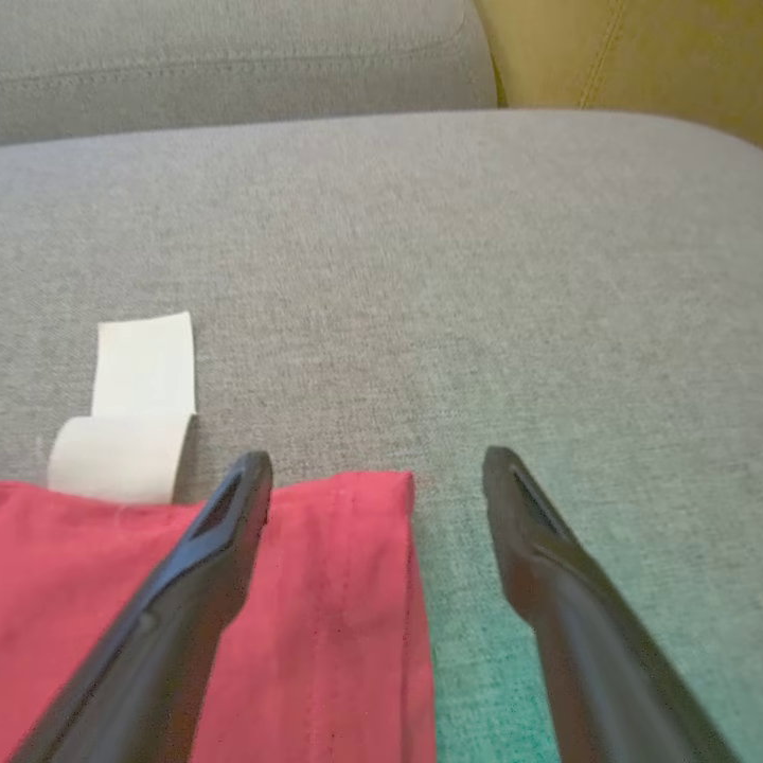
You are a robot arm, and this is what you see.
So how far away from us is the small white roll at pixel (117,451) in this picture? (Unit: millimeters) Roughly 119 millimeters from the viewpoint.
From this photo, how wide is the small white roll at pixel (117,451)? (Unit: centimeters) I'd say 3.0 centimeters.
